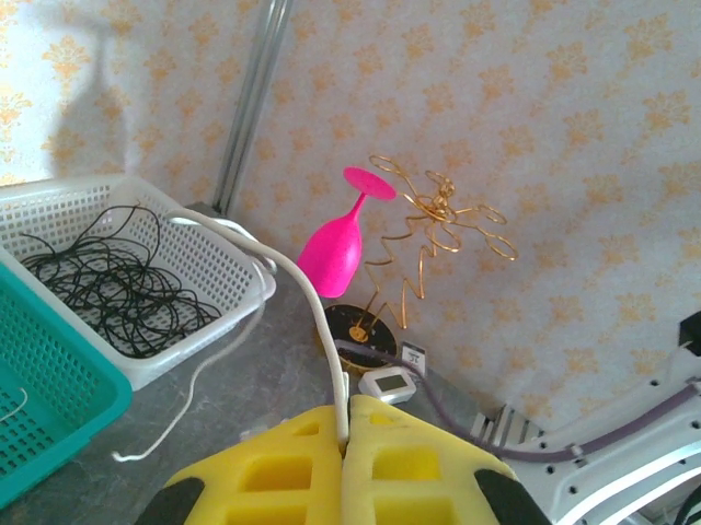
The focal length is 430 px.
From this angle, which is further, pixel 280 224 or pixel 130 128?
pixel 280 224

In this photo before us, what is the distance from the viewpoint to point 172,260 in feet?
2.338

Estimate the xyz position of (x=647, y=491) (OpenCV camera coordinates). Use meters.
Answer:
(0.249, 0.188, 0.351)

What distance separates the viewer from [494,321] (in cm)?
76.3

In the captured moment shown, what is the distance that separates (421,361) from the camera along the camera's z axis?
30.86 inches

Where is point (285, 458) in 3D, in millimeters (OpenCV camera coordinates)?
(-10, 33, 72)

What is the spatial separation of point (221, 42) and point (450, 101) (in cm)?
40.1

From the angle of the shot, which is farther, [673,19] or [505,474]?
[673,19]

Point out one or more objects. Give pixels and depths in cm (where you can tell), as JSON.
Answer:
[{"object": "grey table", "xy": [253, 383], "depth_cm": 61.8}, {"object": "gold wire stand", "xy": [438, 224]}, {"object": "white basket", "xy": [225, 268], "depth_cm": 67.9}]

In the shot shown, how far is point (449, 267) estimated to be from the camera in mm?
775

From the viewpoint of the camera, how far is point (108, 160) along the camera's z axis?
694 millimetres

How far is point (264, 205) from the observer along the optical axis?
37.19 inches

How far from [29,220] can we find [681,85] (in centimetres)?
89.2

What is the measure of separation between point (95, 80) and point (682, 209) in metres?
0.832

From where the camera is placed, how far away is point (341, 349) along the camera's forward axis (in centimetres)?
71.2

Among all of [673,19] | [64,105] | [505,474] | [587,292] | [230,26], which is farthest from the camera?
[230,26]

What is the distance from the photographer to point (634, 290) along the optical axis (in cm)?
64.1

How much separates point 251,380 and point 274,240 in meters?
0.410
